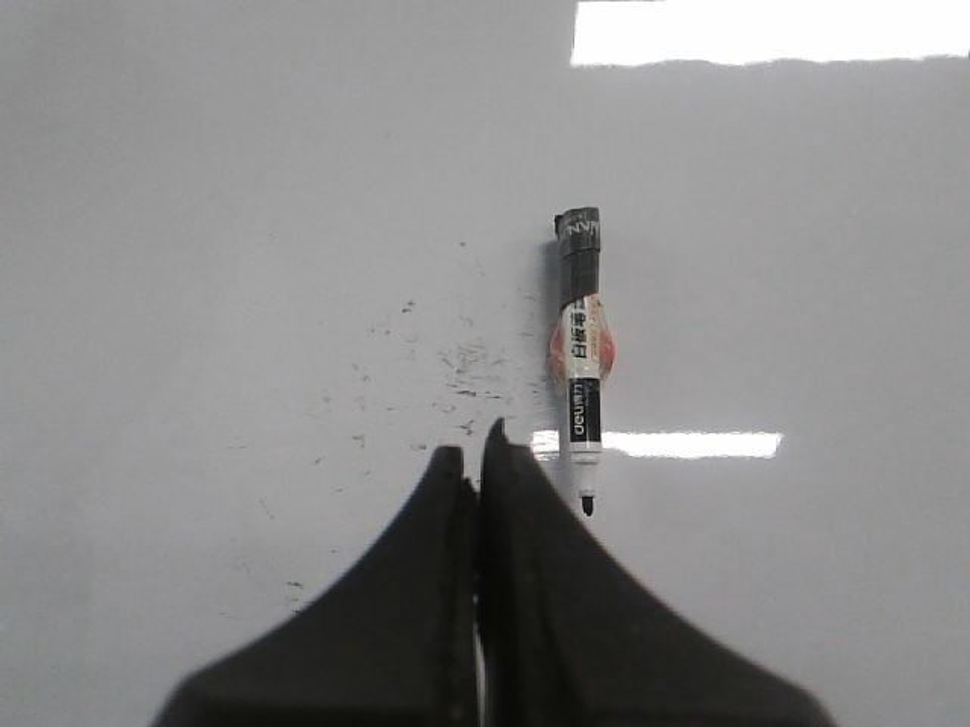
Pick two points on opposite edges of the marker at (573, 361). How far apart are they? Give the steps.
Actual span ≈ 2.8 cm
Edges: (550, 361), (613, 361)
Apparent span = 613 - 550 = 63 px
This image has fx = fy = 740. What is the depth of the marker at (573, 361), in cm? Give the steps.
Depth = focal length * actual span / apparent span = 740 * 2.8 / 63 = 32.9 cm
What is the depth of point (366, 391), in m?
0.346
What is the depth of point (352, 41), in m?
0.386
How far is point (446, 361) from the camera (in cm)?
34.9
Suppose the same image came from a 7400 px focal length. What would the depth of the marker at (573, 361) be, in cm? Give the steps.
Depth = focal length * actual span / apparent span = 7400 * 2.8 / 63 = 328.9 cm
